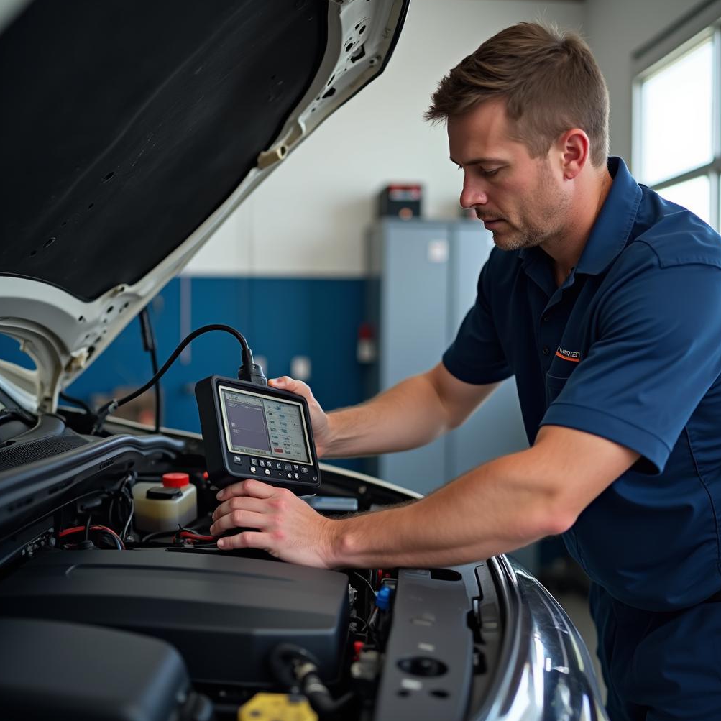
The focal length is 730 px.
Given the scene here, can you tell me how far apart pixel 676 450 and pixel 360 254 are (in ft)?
12.1

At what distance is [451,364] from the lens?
1.72m

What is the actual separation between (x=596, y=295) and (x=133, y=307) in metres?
1.00

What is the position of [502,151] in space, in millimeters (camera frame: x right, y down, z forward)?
(234, -345, 1200)

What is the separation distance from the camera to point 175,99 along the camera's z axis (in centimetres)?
108

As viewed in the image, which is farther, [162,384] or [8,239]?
[162,384]

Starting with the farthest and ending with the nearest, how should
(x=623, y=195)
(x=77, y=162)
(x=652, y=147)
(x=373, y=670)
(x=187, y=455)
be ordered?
(x=652, y=147), (x=187, y=455), (x=623, y=195), (x=77, y=162), (x=373, y=670)

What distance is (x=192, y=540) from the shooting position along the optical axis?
1186mm

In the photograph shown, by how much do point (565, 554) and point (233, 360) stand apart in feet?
7.85

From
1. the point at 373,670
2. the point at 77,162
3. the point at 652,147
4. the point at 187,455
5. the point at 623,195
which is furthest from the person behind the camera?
the point at 652,147

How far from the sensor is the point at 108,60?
0.89 meters

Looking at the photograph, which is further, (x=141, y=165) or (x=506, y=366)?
(x=506, y=366)

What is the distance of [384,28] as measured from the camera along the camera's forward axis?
4.09ft

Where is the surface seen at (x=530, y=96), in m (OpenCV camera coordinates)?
(0.28, -0.43, 1.19)

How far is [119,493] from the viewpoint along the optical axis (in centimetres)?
130

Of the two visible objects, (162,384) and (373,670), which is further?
(162,384)

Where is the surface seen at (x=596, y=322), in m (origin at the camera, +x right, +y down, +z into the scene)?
(0.38, -0.06, 1.17)

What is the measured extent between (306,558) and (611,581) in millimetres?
556

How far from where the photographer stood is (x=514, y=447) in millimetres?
4286

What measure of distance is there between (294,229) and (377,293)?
744 millimetres

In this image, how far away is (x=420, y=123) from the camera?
4679 mm

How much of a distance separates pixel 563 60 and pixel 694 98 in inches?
114

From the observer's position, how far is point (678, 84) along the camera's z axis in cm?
382
